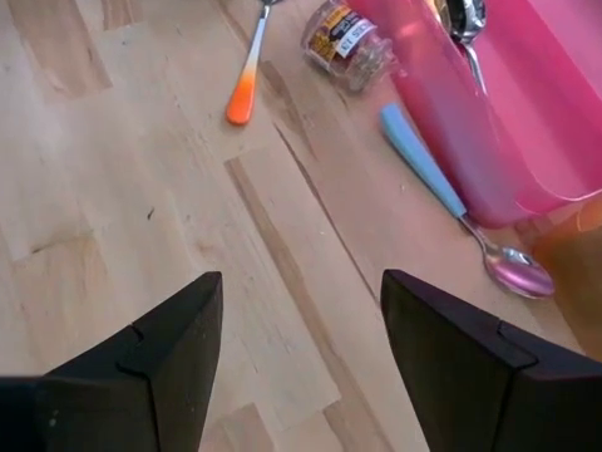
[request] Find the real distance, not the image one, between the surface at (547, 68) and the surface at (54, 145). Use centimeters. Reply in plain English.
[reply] The straight-line distance between the surface at (547, 68) and the surface at (54, 145) is 37.9 cm.
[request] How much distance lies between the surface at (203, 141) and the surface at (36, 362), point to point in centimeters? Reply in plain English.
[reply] From the surface at (203, 141) to the surface at (36, 362) it is 15.6 cm.
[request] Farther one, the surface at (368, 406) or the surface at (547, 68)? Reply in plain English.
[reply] For the surface at (368, 406) versus the surface at (547, 68), the deeper object is the surface at (547, 68).
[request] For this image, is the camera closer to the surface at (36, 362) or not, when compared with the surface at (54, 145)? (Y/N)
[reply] Y
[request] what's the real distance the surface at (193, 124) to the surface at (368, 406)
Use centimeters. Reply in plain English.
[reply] In the real scene, the surface at (193, 124) and the surface at (368, 406) are separated by 19.9 cm, point to point.
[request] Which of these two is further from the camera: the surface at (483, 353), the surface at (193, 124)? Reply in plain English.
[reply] Seen from the camera, of the surface at (483, 353) and the surface at (193, 124) the further one is the surface at (193, 124).
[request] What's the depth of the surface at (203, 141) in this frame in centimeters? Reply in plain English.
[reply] The surface at (203, 141) has a depth from the camera of 26.0 cm.
